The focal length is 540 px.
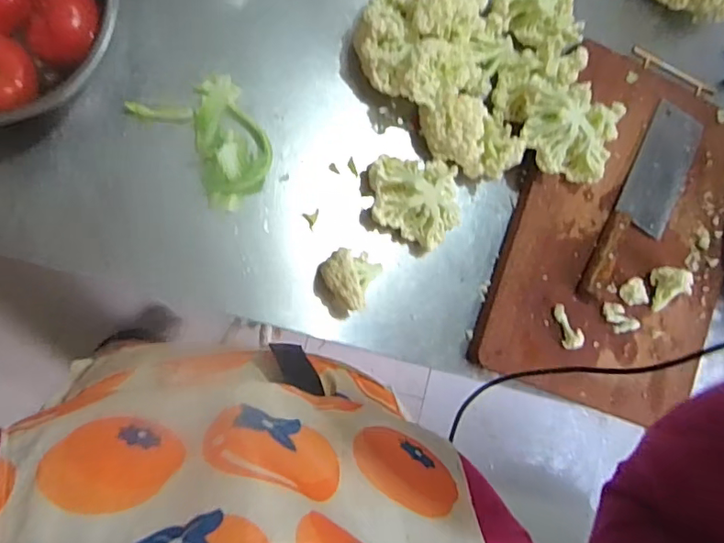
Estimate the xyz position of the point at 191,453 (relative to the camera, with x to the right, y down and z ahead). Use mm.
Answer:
(-85, 91, 268)

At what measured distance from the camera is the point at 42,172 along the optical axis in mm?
603

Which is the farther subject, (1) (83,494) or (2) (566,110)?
(2) (566,110)

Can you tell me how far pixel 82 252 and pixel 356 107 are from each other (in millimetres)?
377

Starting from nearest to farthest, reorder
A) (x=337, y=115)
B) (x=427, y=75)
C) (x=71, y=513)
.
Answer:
(x=71, y=513)
(x=427, y=75)
(x=337, y=115)

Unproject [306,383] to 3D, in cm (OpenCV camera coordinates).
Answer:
(-4.4, 8.7, 41.8)

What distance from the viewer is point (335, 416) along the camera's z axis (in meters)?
0.334

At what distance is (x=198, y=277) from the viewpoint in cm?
64.7

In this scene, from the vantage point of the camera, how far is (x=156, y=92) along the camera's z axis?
63.6 centimetres

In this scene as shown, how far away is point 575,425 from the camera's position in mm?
735

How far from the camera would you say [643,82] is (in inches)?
30.20

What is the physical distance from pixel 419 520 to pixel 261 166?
1.570 ft

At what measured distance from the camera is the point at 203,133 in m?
0.643

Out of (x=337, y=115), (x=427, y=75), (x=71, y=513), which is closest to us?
(x=71, y=513)

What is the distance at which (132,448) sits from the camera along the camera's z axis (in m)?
0.271

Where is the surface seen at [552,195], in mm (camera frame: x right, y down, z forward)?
(257, -102, 735)

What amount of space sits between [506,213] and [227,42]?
1.389 ft

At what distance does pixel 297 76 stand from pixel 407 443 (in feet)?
1.643

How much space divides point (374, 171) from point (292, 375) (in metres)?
0.327

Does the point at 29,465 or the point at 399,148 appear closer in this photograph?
the point at 29,465

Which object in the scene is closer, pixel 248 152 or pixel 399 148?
pixel 248 152

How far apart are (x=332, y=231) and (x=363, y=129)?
13.8 cm

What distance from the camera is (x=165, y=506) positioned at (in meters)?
0.240
